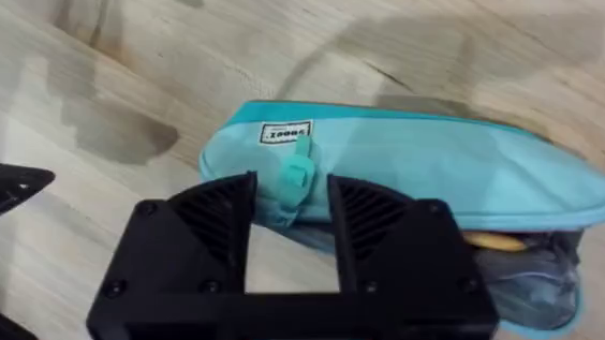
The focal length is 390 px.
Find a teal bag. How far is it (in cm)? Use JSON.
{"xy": [517, 187], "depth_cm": 20.4}
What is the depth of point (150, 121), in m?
0.313
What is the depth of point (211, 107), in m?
0.301
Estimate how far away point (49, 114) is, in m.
0.329
